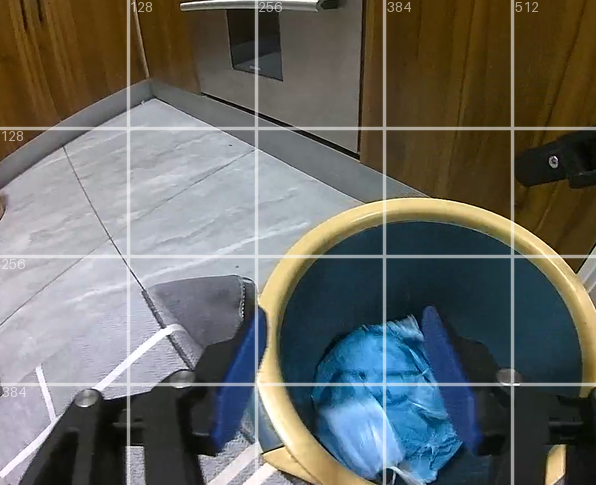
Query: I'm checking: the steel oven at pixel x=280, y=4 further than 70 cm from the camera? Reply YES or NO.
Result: NO.
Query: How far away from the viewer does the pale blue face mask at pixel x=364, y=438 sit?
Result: Close to 28.8 cm.
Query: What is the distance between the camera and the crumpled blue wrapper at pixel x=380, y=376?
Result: Close to 32.0 cm.
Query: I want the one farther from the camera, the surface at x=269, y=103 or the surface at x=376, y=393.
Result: The more distant is the surface at x=269, y=103.
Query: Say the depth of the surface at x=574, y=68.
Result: About 25.8 cm from the camera.
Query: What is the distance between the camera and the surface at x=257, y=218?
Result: Close to 70.3 cm.
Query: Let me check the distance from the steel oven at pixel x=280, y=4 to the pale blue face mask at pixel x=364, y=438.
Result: Around 62.9 cm, point to point.
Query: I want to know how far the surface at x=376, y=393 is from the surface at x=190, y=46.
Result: I get 98.1 cm.
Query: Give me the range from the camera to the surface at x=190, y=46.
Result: Roughly 84.8 cm from the viewpoint.
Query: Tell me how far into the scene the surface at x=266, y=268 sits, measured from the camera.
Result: The surface at x=266, y=268 sits about 60.6 cm away.
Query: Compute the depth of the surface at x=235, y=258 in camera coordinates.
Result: 62.7 cm from the camera.
